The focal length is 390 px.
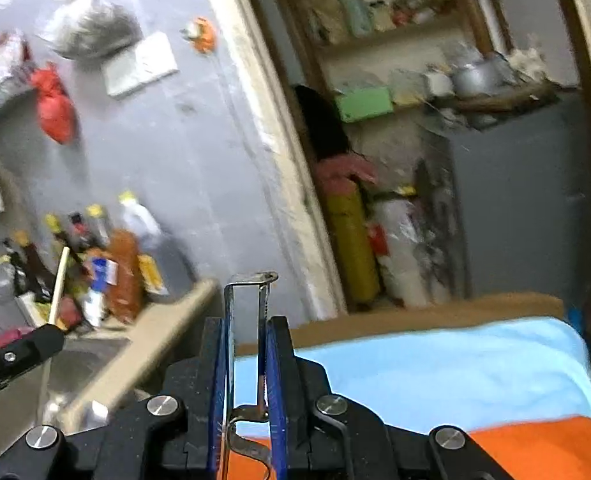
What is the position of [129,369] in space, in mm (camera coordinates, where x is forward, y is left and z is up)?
(608, 279, -228)

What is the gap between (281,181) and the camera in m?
0.775

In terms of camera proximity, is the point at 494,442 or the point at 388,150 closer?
the point at 494,442

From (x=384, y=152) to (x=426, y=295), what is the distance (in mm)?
749

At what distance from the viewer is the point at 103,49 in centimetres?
67.3

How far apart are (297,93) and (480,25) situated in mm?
977

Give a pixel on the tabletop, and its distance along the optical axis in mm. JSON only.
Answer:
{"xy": [524, 462], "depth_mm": 268}

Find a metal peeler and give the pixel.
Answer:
(246, 328)

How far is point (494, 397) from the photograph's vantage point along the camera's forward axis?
1.144 ft

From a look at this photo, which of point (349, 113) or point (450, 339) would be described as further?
point (349, 113)

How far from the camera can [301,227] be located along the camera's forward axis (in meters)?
0.808

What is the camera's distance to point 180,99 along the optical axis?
739 mm

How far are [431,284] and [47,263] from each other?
159.7 cm

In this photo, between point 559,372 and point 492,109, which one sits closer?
point 559,372

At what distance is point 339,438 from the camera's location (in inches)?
3.02

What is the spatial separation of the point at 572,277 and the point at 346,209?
0.969 m

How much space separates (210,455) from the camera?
69 mm

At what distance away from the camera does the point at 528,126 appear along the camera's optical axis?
936mm

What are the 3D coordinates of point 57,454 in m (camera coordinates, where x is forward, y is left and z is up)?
(0.056, 0.043, -0.042)
